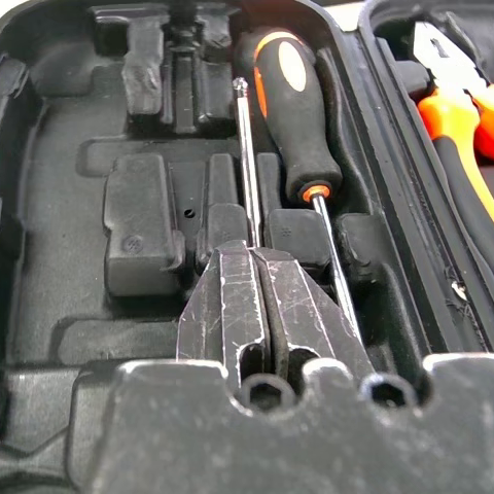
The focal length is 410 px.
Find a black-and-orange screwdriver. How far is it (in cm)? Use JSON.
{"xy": [288, 87], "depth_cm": 15.0}
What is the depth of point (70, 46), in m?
0.17
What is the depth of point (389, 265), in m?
0.12
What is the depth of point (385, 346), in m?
0.11
